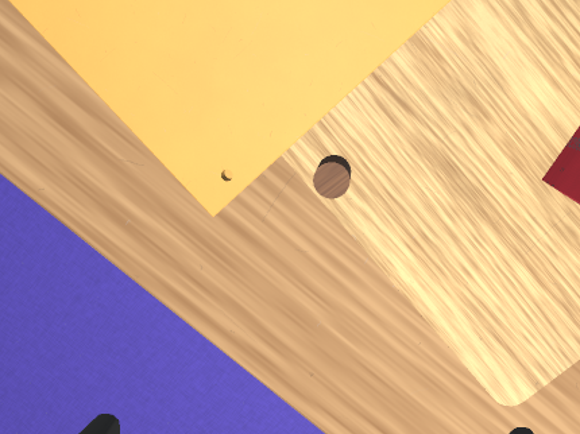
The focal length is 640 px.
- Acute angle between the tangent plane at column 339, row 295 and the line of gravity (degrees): 90 degrees
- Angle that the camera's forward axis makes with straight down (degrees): 14 degrees
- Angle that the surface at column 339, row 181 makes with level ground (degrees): 0 degrees
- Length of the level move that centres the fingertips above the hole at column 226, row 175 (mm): 60mm
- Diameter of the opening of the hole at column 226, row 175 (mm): 6mm
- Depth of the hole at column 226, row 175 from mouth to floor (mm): 8mm
